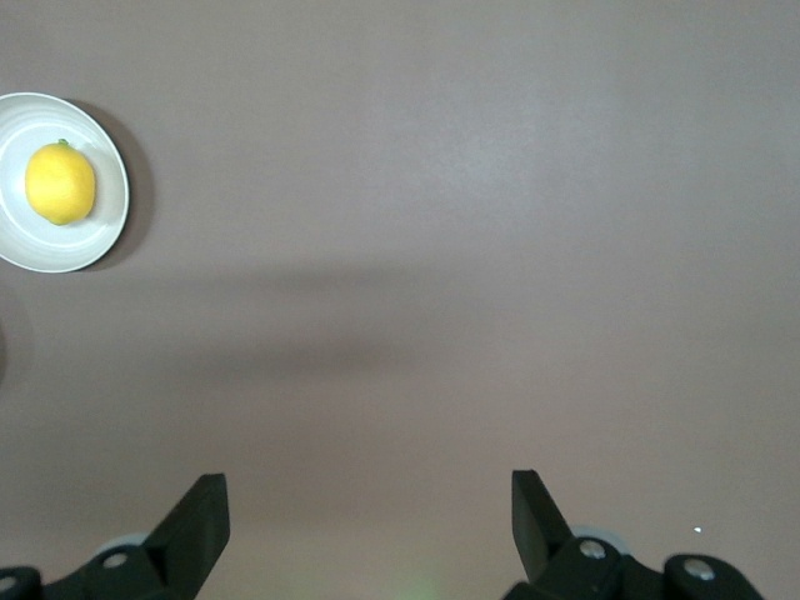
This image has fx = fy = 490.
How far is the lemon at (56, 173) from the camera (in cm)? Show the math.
Actual size ≈ 8.1 cm
Edges: (49, 146), (70, 222)
Apparent size = √((70 − 49)² + (222 − 146)²) = 79 px
Depth = focal length × actual size / apparent size = 490 × 8.1 / 79 = 50.2 cm
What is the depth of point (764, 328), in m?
0.58
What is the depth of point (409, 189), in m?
0.56
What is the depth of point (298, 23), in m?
0.53
